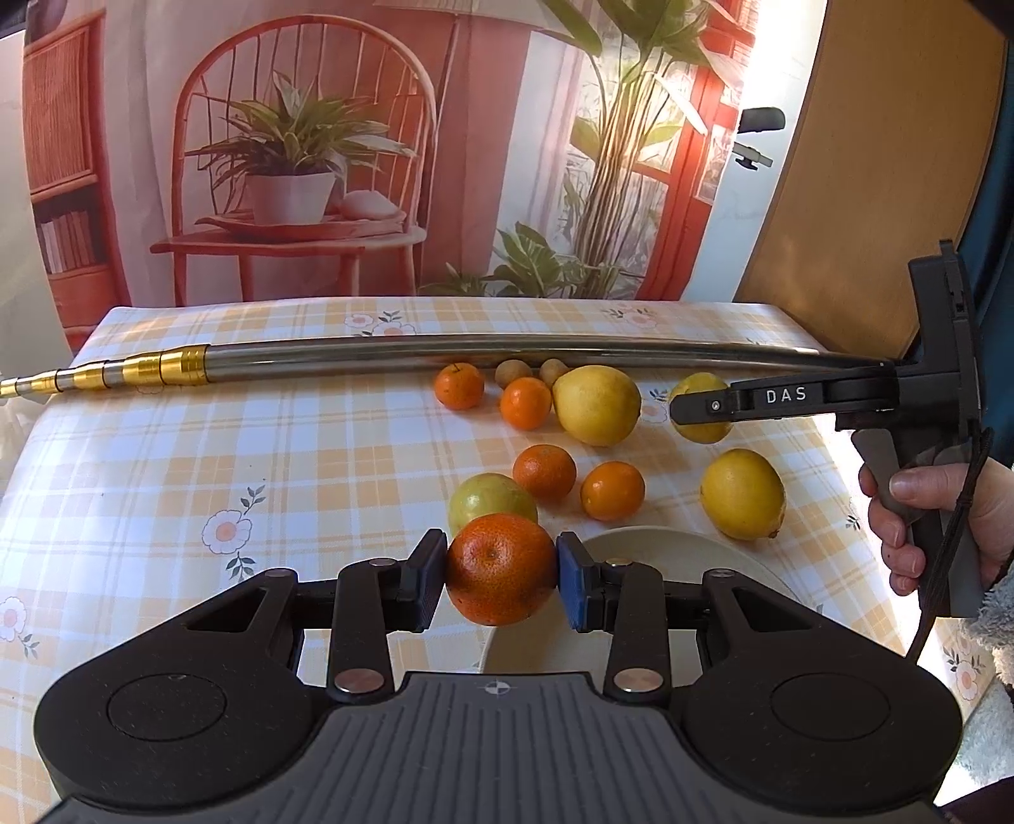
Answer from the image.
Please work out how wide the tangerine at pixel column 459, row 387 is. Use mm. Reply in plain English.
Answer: Best guess: 35 mm.
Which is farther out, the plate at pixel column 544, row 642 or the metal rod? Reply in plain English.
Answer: The more distant is the metal rod.
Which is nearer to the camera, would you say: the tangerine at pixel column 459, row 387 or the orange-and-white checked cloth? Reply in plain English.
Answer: The orange-and-white checked cloth is in front.
